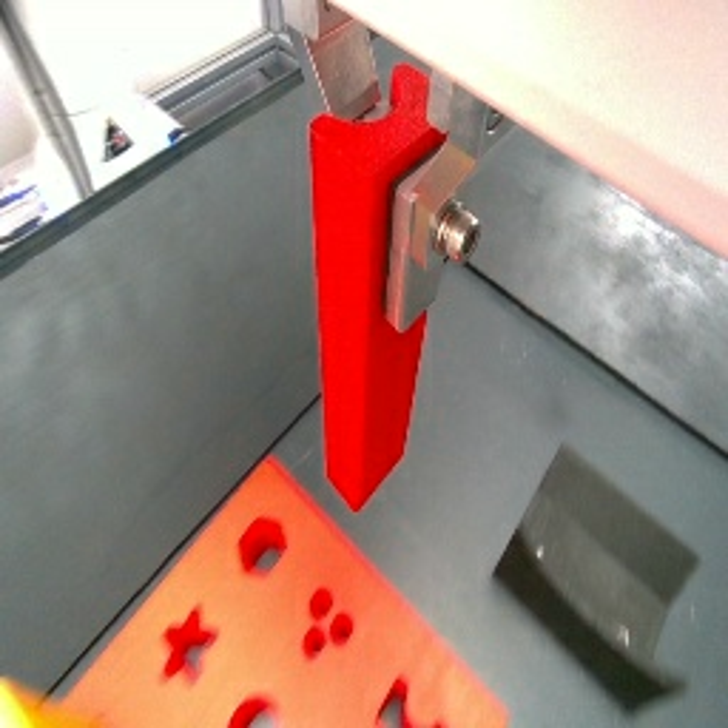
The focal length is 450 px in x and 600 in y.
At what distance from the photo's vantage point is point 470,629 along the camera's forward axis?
36.0 cm

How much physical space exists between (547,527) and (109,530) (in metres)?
0.37

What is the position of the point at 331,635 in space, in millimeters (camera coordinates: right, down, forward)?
(-17, 143, 315)

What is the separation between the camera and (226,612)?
31.9cm

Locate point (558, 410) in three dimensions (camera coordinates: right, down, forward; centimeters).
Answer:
(21.1, 3.4, 46.0)

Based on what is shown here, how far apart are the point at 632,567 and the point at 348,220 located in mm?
372

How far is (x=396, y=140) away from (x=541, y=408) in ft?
1.28

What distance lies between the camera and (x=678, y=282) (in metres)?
0.45

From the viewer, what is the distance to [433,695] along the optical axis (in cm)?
29.4

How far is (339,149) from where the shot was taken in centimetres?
12.2

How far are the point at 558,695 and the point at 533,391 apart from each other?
218mm

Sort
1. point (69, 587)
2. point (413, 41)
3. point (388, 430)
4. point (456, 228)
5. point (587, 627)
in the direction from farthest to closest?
point (69, 587)
point (587, 627)
point (388, 430)
point (456, 228)
point (413, 41)

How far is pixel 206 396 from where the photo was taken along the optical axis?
1.306 feet

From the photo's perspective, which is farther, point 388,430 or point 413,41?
point 388,430

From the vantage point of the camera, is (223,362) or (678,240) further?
(678,240)

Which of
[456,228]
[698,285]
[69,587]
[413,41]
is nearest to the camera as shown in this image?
[413,41]

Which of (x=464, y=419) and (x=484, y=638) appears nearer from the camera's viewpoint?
(x=484, y=638)

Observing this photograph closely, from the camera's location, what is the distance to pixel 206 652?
337 mm

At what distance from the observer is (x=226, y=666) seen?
0.30 metres

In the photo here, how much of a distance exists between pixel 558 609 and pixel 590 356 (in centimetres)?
24.1

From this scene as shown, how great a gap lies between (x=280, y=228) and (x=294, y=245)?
0.062ft

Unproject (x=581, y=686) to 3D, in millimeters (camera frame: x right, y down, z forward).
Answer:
(174, 185, 340)

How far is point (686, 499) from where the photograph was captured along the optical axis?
41.3 cm
